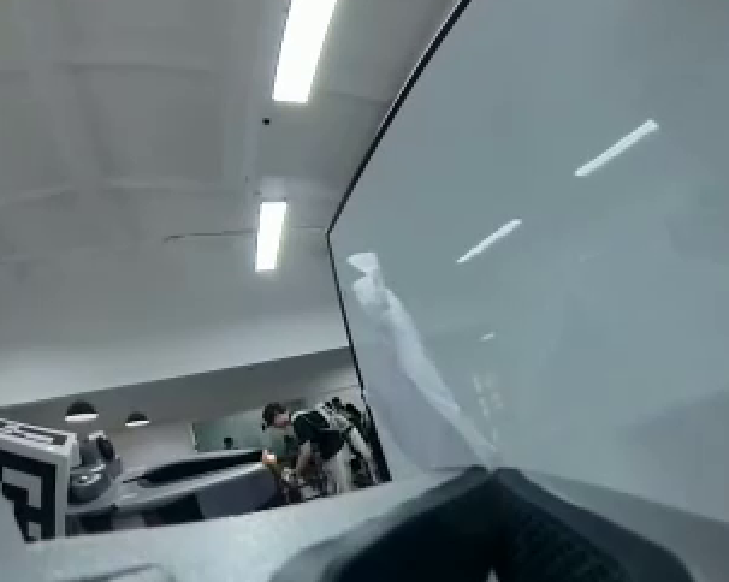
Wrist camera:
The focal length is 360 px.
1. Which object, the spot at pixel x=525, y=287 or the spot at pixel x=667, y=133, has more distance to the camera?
the spot at pixel x=525, y=287
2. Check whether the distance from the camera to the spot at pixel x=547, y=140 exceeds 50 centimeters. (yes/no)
no
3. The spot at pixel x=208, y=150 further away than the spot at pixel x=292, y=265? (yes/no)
no
